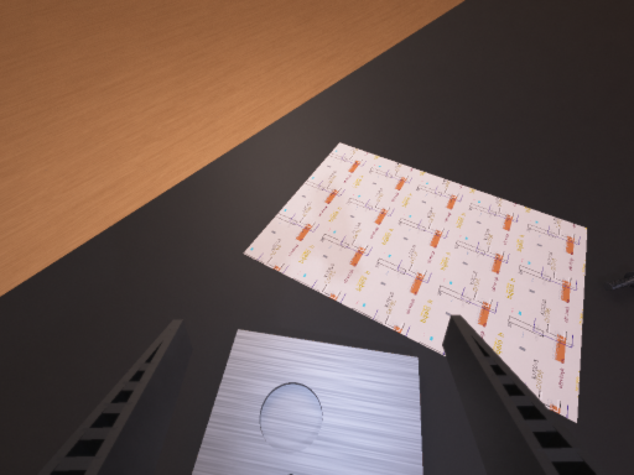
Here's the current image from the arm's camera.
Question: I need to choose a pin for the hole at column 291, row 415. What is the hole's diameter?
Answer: 4 cm

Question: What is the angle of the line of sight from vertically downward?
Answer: 38 deg

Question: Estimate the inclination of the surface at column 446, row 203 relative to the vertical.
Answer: 90 deg

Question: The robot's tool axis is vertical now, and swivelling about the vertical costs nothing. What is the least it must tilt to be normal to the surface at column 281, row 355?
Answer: 0 deg

